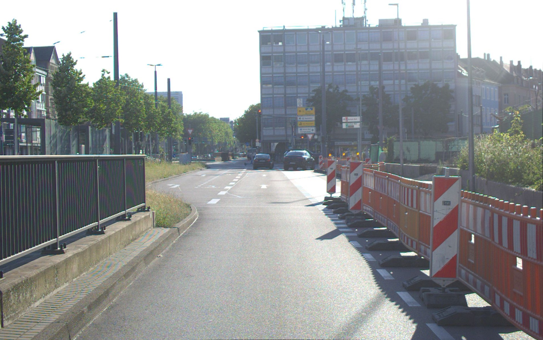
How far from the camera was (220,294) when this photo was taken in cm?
1036

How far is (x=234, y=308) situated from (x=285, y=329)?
115cm

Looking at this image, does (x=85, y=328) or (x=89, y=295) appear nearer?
(x=85, y=328)

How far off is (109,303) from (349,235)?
8.84 meters

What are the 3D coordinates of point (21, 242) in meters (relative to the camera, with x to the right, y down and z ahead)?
(-2.19, 0.66, 8.56)

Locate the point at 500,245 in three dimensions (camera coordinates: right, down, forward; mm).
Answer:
(2004, 678, 8427)

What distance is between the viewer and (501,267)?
8547 millimetres

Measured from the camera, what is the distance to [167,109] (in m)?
72.3

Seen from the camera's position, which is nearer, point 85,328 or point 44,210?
point 85,328

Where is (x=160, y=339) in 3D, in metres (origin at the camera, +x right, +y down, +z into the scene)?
(-0.91, 1.42, 8.02)

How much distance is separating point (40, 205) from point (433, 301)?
13.0ft

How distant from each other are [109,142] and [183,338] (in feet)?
165

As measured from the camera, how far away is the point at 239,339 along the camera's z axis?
314 inches

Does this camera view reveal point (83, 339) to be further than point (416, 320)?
No

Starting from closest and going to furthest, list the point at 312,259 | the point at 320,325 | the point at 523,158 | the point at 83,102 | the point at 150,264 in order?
the point at 320,325 → the point at 150,264 → the point at 312,259 → the point at 523,158 → the point at 83,102

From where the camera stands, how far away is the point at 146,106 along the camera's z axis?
6193cm

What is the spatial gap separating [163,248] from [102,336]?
5991 millimetres

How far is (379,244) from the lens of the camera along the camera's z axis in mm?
15217

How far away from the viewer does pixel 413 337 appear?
8185 millimetres

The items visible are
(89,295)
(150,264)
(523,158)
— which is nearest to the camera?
(89,295)

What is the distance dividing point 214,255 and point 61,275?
534 cm

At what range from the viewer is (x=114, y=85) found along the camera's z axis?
171 feet

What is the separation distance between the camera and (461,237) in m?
9.77
